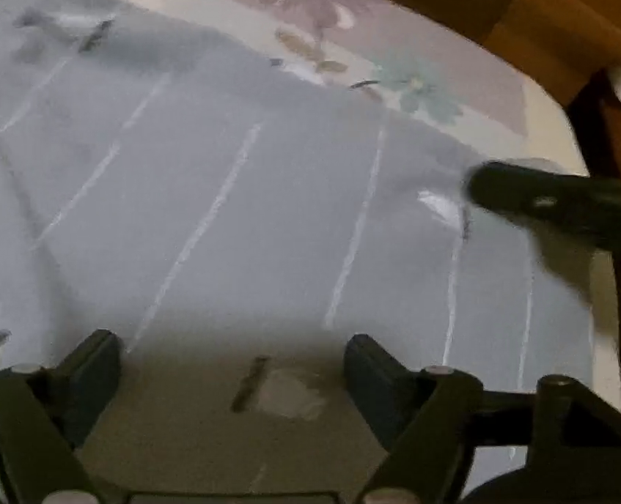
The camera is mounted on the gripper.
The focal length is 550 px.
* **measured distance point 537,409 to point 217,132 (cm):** 15.6
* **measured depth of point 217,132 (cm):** 20.1
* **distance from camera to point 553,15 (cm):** 32.9
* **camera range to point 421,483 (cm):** 6.7
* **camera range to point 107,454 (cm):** 13.4
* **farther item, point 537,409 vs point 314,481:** point 314,481
